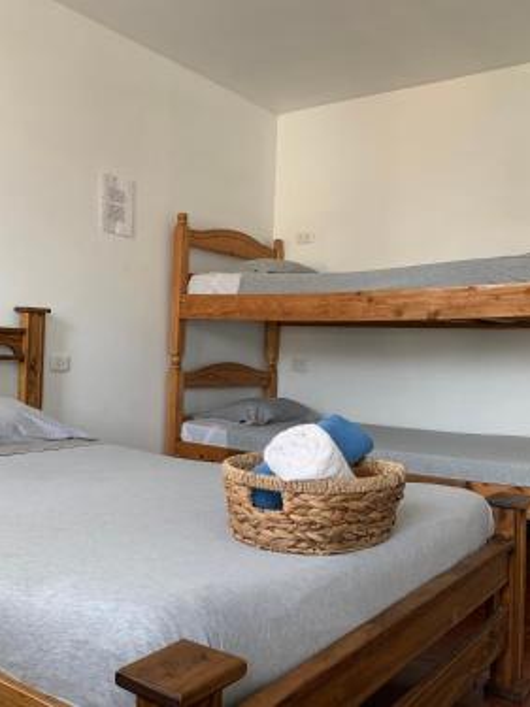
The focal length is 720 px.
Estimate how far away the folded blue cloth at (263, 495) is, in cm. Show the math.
Edges: (259, 463), (276, 510)
Real size ≈ 8.7 cm
Size in the image = √((276 − 259)² + (510 − 463)²) = 50 px
Distance from the camera = focal length × real size / size in the image = 720 × 8.7 / 50 = 125.3 cm
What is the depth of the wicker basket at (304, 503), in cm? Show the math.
Edges: (223, 488), (404, 495)
Real size ≈ 30.8 cm
Size in the image = √((404 − 223)² + (495 − 488)²) = 181 px
Distance from the camera = focal length × real size / size in the image = 720 × 30.8 / 181 = 122.5 cm
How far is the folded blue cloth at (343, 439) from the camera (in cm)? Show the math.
Edges: (328, 415), (363, 460)
Real size ≈ 11.5 cm
Size in the image = √((363 − 328)² + (460 − 415)²) = 57 px
Distance from the camera = focal length × real size / size in the image = 720 × 11.5 / 57 = 145.3 cm
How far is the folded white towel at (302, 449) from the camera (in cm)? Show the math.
Edges: (262, 461), (344, 457)
Real size ≈ 14.0 cm
Size in the image = √((344 − 262)² + (461 − 457)²) = 82 px
Distance from the camera = focal length × real size / size in the image = 720 × 14.0 / 82 = 122.9 cm
